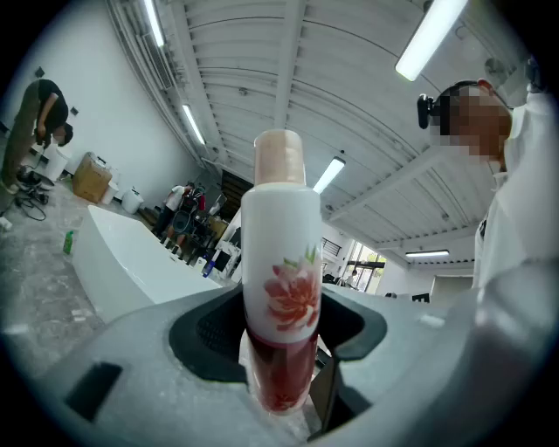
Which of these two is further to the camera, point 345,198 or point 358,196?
point 345,198

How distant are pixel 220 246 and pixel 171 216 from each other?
4.765 ft

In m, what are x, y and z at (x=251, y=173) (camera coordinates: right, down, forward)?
(-0.862, -1.435, 3.854)

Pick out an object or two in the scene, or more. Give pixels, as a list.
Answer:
- bottle (279,289)

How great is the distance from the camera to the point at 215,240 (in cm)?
365.6

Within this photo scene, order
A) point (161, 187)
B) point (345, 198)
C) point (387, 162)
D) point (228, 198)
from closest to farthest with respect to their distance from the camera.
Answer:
point (387, 162) < point (345, 198) < point (161, 187) < point (228, 198)

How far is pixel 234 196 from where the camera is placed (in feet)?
16.55

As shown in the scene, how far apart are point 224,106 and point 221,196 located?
2658mm

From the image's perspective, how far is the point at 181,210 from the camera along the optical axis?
8.163ft

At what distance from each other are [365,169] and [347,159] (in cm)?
35.3

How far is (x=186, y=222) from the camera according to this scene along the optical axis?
8.316 feet

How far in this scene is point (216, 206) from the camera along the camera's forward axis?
4.04m

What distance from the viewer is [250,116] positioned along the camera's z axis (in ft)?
6.59

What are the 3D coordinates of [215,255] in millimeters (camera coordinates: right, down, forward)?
(-1494, 823, 2850)

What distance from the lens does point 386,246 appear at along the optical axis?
11.094 ft

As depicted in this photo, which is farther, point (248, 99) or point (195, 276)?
point (248, 99)

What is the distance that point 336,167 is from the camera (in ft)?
5.85

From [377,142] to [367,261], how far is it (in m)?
6.60
